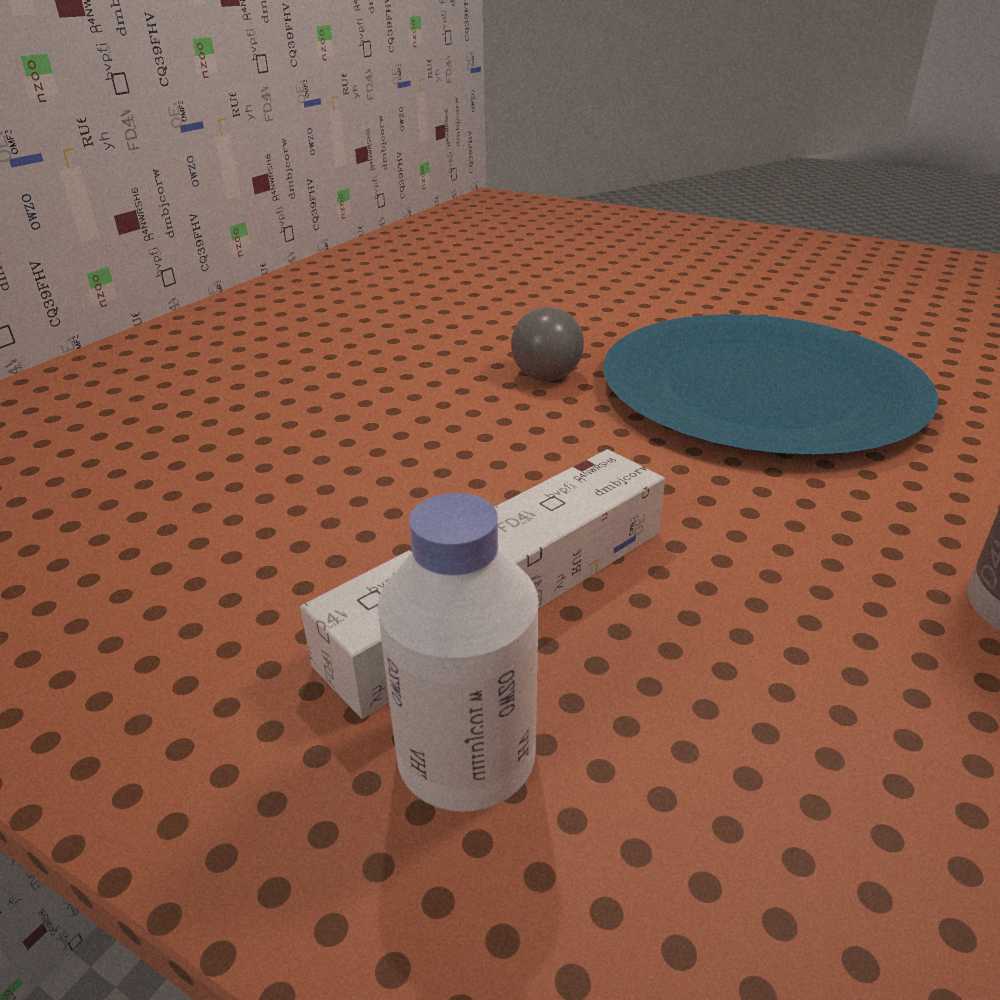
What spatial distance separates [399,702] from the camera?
29.5 centimetres

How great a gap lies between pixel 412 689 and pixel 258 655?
135 mm

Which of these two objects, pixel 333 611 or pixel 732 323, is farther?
pixel 732 323

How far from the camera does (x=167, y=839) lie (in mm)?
307

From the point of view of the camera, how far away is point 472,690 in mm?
278

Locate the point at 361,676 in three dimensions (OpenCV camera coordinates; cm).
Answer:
(-5.9, 7.5, 34.1)

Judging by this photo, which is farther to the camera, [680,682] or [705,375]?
[705,375]

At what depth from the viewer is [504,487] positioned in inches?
20.02

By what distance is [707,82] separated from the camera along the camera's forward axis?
147.98 inches

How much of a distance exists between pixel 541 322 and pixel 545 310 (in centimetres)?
1.4

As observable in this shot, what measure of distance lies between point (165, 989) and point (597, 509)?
0.79m

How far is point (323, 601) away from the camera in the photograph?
36.0cm

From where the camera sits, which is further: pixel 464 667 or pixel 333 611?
pixel 333 611

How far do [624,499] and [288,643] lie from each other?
18.7 centimetres

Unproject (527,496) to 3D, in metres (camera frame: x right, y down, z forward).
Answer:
(0.015, -0.002, 0.429)

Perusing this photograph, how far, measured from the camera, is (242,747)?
1.124 ft

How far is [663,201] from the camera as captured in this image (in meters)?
3.58
